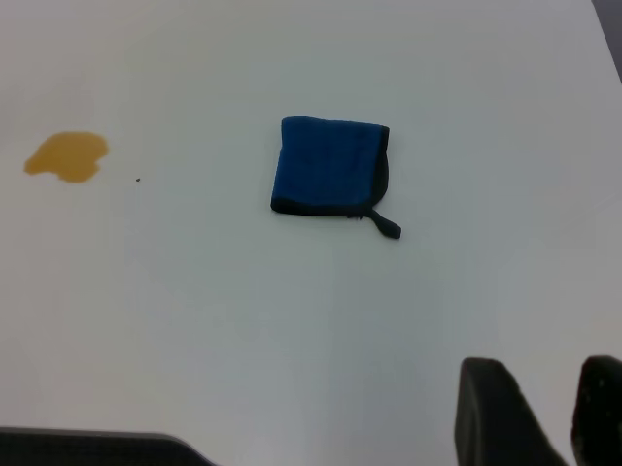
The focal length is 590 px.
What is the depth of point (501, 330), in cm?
50.2
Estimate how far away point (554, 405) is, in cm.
46.9
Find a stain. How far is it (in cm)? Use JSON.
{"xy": [70, 154], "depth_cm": 60.0}
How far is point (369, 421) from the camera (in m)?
0.461
